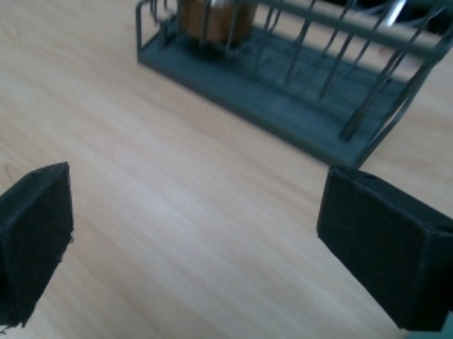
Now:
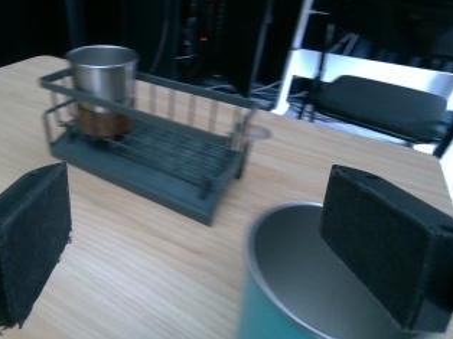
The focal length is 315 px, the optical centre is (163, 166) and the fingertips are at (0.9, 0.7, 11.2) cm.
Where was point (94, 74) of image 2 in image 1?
out of view
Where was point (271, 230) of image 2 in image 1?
out of view
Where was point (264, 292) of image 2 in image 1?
out of view
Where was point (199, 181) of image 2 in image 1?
[341, 114]
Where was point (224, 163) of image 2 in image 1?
[379, 96]
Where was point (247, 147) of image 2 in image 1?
[415, 80]
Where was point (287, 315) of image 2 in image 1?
out of view
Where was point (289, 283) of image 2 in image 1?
out of view
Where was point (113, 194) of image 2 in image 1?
[218, 118]
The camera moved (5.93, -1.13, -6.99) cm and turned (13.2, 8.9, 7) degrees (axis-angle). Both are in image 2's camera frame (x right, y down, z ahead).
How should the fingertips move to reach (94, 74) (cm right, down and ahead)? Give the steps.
In image 1: out of view, so can't triangulate
Estimated depth ~ 31.4 cm
Right of the camera ~ -7.0 cm
Down from the camera ~ -9.3 cm
Offset = (right, down, depth) - fingertips = (-7.0, -9.3, 31.4) - (0.9, 0.7, 11.2) = (-7.9, -10.0, 20.2) cm
Between the fingers? no
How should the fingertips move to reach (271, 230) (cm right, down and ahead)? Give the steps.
In image 1: out of view, so can't triangulate
Estimated depth ~ 18.3 cm
Right of the camera = (x - centre x) * depth / focal length = (271 - 163) * 18.3 / 315 = 6.3 cm
Down from the camera = (y - centre y) * depth / focal length = (230 - 166) * 18.3 / 315 = 3.7 cm
Offset = (right, down, depth) - fingertips = (6.3, 3.7, 18.3) - (0.9, 0.7, 11.2) = (5.4, 3.0, 7.1) cm
Between the fingers? no
